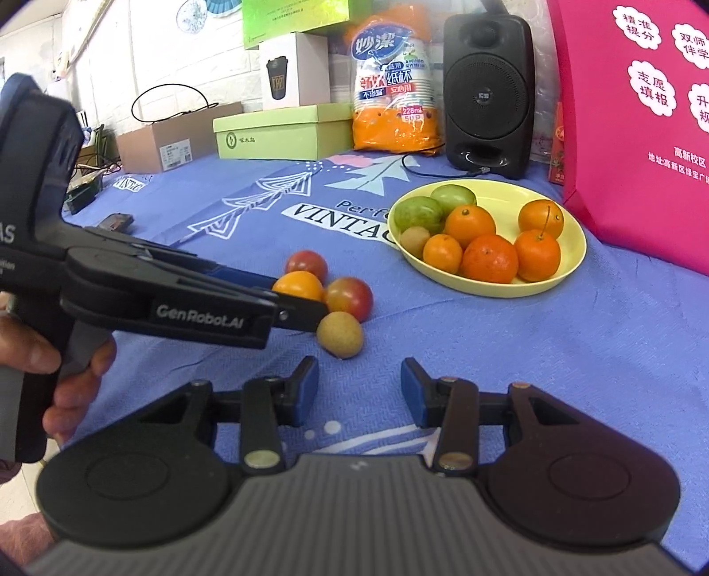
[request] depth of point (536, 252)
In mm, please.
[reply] 218 mm
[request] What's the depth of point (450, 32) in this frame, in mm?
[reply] 336 mm
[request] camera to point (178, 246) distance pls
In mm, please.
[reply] 319 mm
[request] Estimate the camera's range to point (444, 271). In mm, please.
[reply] 227 mm
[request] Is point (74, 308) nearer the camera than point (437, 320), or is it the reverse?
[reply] point (74, 308)
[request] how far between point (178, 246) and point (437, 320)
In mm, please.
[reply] 277 mm
